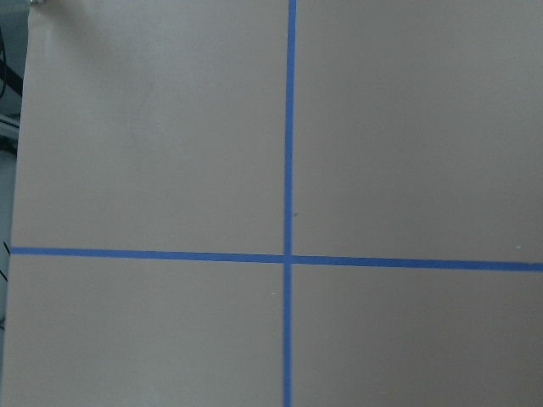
From where the picture was taken, the point at x=142, y=328 is about 0.516 metres away.
From where the picture was taken, the point at x=182, y=302 is about 0.509 metres away.
From where the picture was taken, the point at x=450, y=170 is about 0.458 metres away.
From where the picture was taken, the point at x=254, y=384 is about 0.480 metres away.
From where the picture was taken, the point at x=312, y=52 is about 0.505 metres away.
